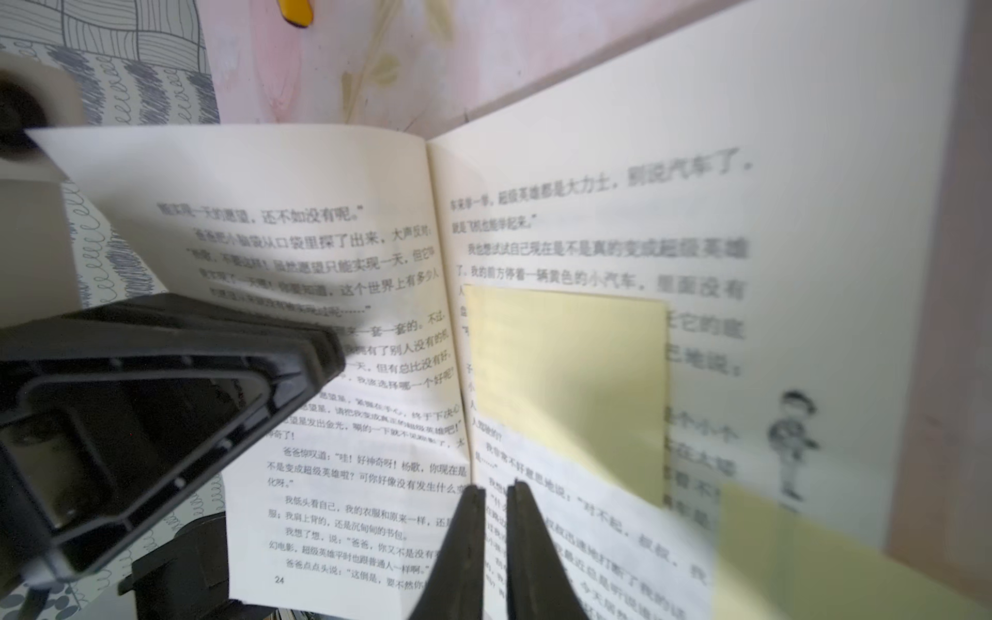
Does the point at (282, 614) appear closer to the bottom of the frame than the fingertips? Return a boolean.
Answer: True
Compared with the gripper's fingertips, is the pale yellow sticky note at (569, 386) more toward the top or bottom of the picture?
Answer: Top
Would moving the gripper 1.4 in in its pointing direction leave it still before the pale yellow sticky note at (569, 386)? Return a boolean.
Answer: False
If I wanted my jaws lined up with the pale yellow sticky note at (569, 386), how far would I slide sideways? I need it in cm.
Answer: 2.3 cm to the right
